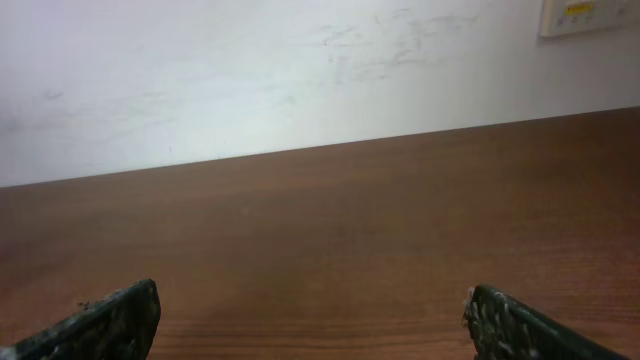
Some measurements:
Q1. Does pixel (264, 246) lie farther from the camera than pixel (573, 114)?
A1. No

Q2. does pixel (379, 209) exceed 30 cm in distance from the camera
A2. Yes

Q3. Length of the straight line joining pixel (379, 209) and pixel (573, 114)? [cm]
A3. 43.5

